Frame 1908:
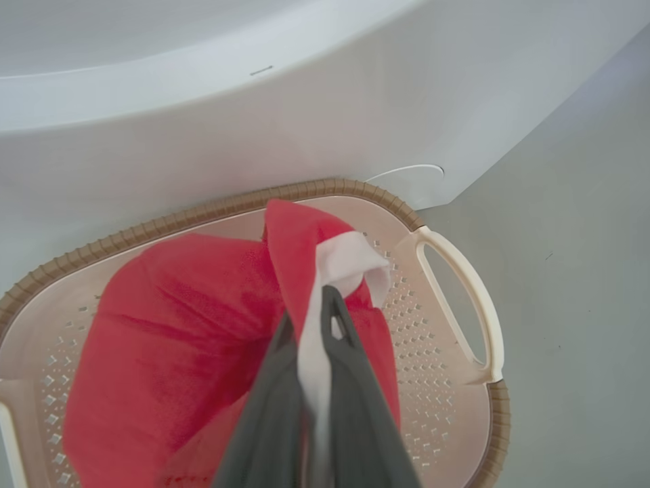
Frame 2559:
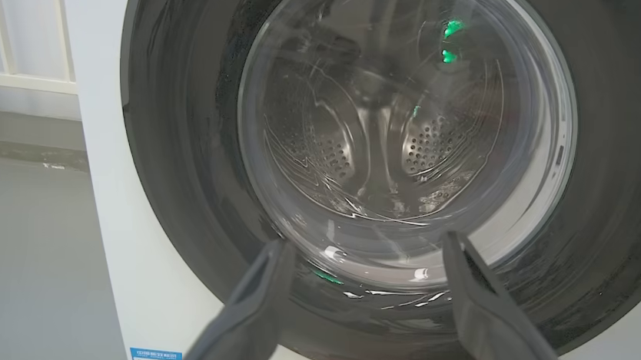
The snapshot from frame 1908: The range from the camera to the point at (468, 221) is 0.38 m.
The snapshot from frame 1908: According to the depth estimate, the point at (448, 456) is 0.21 m from the camera.
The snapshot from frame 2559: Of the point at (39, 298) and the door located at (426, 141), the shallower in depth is the door located at (426, 141).
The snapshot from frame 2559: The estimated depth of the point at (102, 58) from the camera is 0.35 m.
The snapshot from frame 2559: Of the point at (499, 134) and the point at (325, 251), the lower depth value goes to the point at (499, 134).
